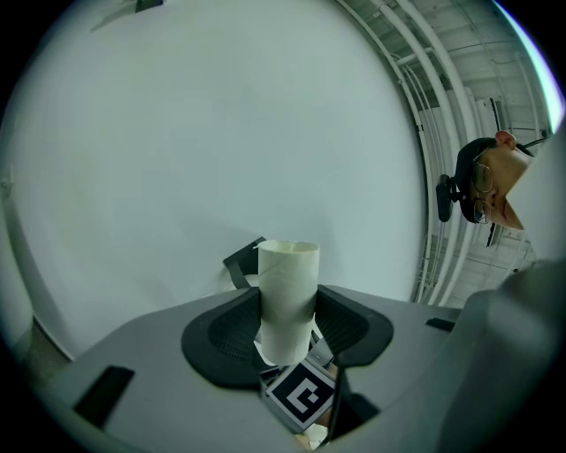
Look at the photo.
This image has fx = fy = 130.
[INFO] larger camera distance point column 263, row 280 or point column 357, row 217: point column 357, row 217
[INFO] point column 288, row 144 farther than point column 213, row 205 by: 0.043 metres
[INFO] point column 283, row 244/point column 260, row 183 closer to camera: point column 283, row 244
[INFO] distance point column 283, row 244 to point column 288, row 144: 0.266 metres
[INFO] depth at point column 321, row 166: 0.322 metres
